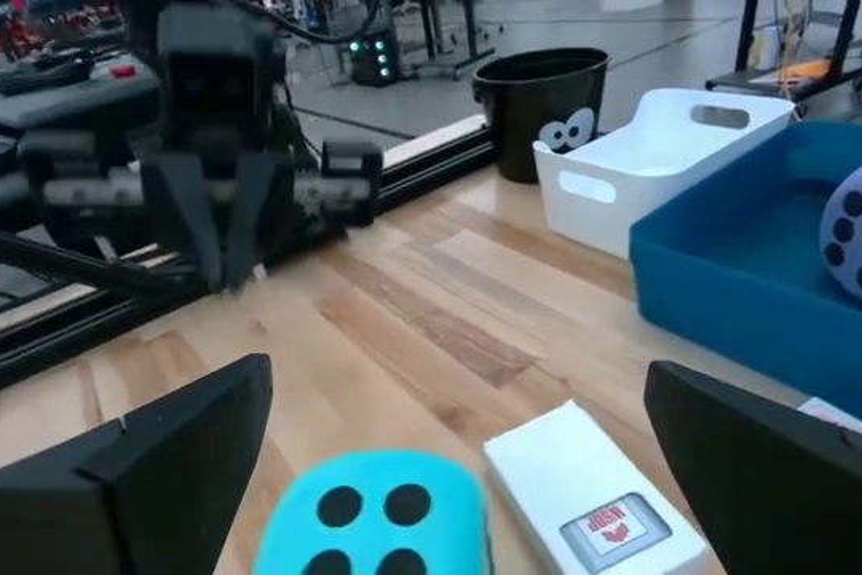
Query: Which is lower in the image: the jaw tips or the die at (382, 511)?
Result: the die at (382, 511)
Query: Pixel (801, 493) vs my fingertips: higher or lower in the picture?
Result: lower
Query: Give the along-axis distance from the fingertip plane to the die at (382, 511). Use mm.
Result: 50
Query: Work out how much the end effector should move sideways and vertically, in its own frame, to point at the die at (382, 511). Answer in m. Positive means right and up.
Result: [-0.021, -0.084]
